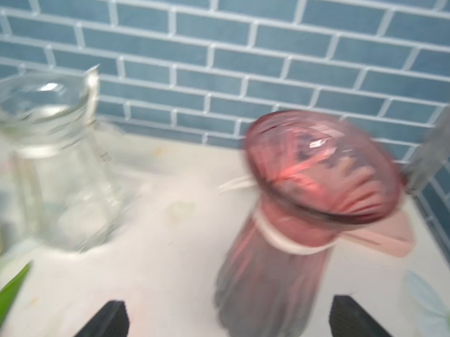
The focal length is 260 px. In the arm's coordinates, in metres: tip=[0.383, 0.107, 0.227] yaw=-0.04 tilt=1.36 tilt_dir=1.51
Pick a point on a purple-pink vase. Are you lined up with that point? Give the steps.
Purple-pink vase: at (289, 241)
Where the gripper would land if it went straight down: below the image
Offset right in the image ≈ 0.050 m
Offset up in the image ≈ 0.066 m
Image right, in the arm's axes = (cos(yaw), sin(yaw)) = (cos(-0.04), sin(-0.04)) = (0.999, -0.040)
Image up, in the arm's axes = (-sin(yaw), cos(yaw)) = (0.040, 0.999)
Move = offset right * image right + offset up * image up = 0.050 * (0.999, -0.040) + 0.066 * (0.040, 0.999) = (0.053, 0.064) m
Target = tip + move = (0.383, 0.107) + (0.053, 0.064) = (0.436, 0.171) m
Length of the move = sqrt(0.053^2 + 0.064^2) = 0.083 m
Lined up (within 0.02 m)? 0.083 >= 0.02, so no
